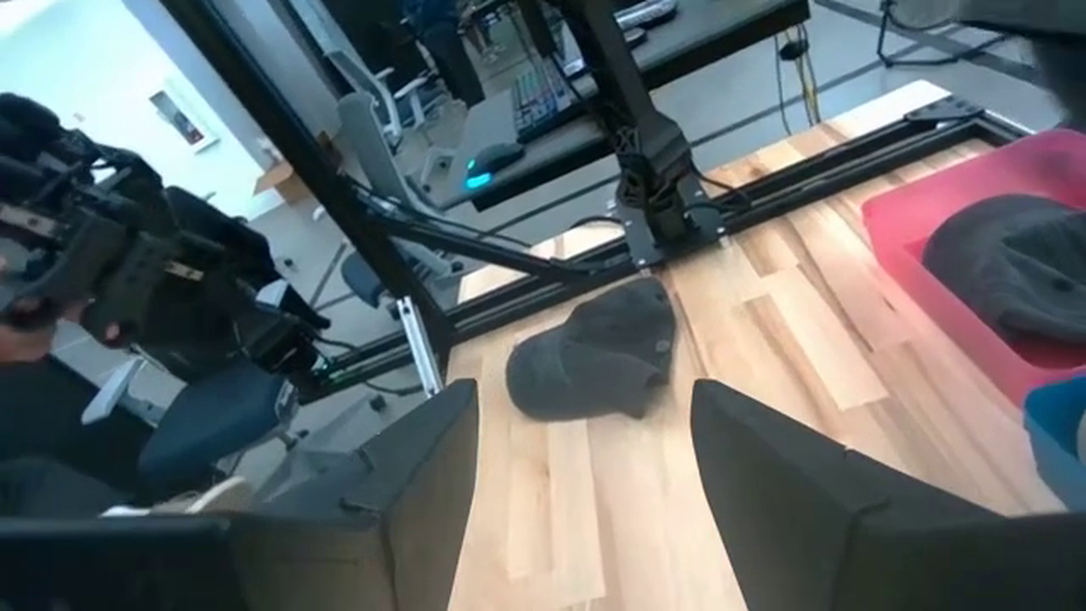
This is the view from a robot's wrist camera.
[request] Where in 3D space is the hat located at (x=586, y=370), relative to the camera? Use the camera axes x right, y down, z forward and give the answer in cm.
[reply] (5.2, 6.7, 60.0)
